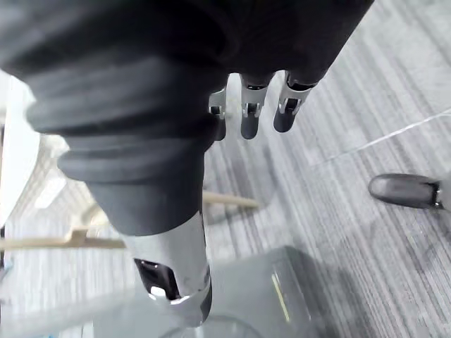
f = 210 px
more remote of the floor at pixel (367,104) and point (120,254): point (120,254)
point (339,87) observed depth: 596mm
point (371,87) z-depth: 554mm
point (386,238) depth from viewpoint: 493mm
